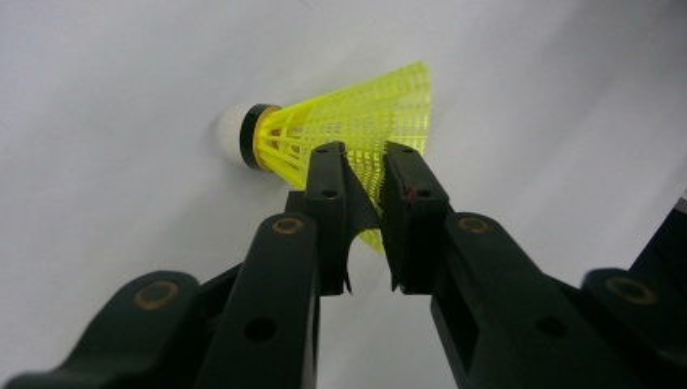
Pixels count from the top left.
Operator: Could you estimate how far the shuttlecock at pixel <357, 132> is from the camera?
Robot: 12.6 cm
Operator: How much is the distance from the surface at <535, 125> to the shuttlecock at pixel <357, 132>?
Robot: 10.5 cm
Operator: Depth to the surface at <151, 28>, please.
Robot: 14.8 cm
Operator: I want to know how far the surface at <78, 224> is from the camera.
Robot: 14.6 cm
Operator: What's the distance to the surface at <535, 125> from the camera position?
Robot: 17.6 cm
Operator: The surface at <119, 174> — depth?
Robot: 14.7 cm
